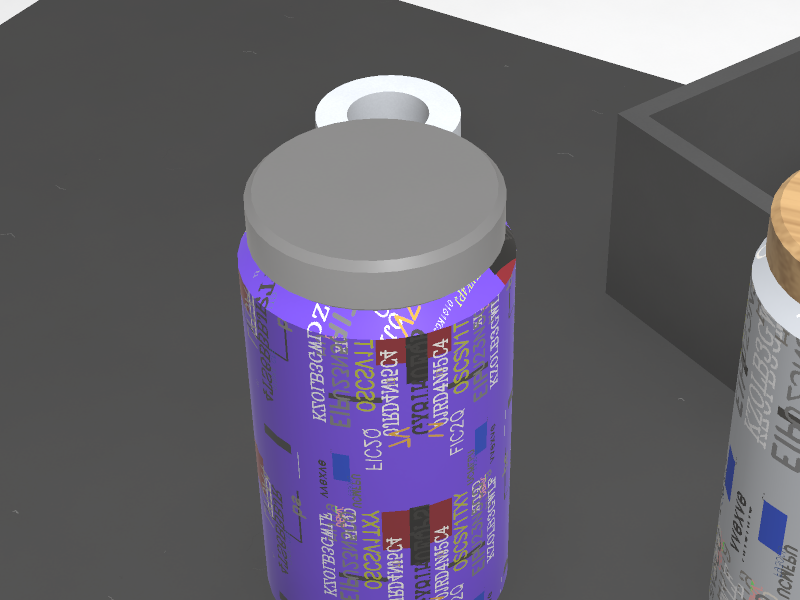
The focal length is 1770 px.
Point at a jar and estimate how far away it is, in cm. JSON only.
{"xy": [380, 362], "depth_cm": 42.7}
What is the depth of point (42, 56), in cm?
76.3
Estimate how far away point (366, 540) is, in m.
0.47
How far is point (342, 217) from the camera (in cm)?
42.8
